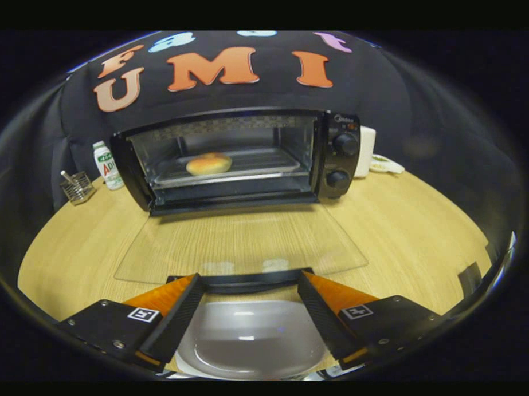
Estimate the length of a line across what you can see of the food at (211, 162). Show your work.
Physical size ≈ 7.3 cm
Endpoints: (186, 165), (231, 161)
Apparent size = √((231 − 186)² + (165 − 161)²) = 45 px
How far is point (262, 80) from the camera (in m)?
0.66
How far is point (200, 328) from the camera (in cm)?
14.3
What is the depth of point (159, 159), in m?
0.31
